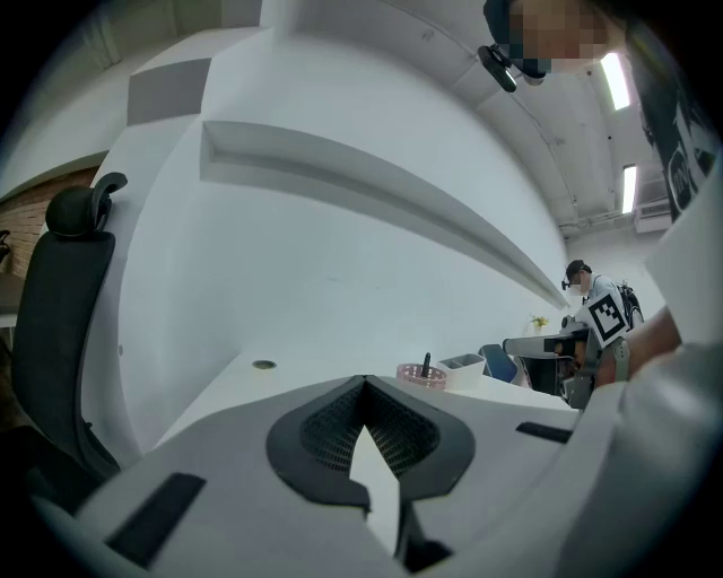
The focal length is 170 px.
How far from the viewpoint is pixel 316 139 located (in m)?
0.459

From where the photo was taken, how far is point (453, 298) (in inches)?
33.01

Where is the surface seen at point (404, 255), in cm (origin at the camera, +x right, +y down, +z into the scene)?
(19.1, -14.5, 73.3)

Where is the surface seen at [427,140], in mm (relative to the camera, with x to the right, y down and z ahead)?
(321, -725, 647)

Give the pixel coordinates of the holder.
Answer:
[421,375]

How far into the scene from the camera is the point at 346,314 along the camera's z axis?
0.618 meters

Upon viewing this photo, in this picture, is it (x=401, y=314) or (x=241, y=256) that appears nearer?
(x=241, y=256)

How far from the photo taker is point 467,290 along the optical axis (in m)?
0.887

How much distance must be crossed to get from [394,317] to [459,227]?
2.248ft

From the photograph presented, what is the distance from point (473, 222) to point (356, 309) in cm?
80.6

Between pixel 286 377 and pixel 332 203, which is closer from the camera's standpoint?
pixel 286 377

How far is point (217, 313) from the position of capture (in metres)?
0.453

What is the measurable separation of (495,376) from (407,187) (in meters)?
1.112

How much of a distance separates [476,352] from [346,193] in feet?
3.719

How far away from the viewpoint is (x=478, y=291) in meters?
0.932

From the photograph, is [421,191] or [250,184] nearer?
[250,184]

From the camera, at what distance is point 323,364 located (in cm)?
53.2

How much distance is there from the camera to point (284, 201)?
55.6cm
